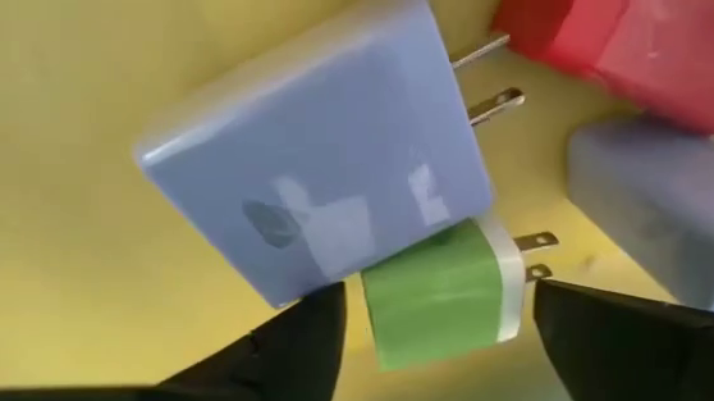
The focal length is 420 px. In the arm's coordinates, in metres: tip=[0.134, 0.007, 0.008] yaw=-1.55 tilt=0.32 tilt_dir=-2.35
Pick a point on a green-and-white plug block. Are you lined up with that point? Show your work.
Green-and-white plug block: at (447, 288)
Spot straight below the gripper: (445, 298)
Error right in the picture: about -0.003 m
Error up in the picture: about 0.011 m
Picture right, in the arm's axes = (cos(yaw), sin(yaw)) = (cos(-1.55), sin(-1.55)) = (0.021, -1.000)
Picture up, in the arm's axes = (-sin(yaw), cos(yaw)) = (1.000, 0.021)
Move = error right * picture right + error up * picture up = -0.003 * (0.021, -1.000) + 0.011 * (1.000, 0.021) = (0.011, 0.003) m
Goal = tip + move = (0.134, 0.007) + (0.011, 0.003) = (0.145, 0.010) m
Length of the move = sqrt(0.011^2 + 0.003^2) = 0.011 m
Lined up (within 0.02 m)? 0.011 < 0.02, so yes
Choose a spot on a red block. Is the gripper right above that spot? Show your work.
Red block: at (685, 55)
Spot straight below the gripper: (445, 298)
Error right in the picture: about 0.044 m
Error up in the picture: about 0.060 m
Picture right, in the arm's axes = (cos(yaw), sin(yaw)) = (cos(-1.55), sin(-1.55)) = (0.021, -1.000)
Picture up, in the arm's axes = (-sin(yaw), cos(yaw)) = (1.000, 0.021)
Move = error right * picture right + error up * picture up = 0.044 * (0.021, -1.000) + 0.060 * (1.000, 0.021) = (0.061, -0.043) m
Goal = tip + move = (0.134, 0.007) + (0.061, -0.043) = (0.195, -0.036) m
Length of the move = sqrt(0.061^2 + (-0.043)^2) = 0.075 m
Lined up (within 0.02 m)? 0.075 >= 0.02, so no
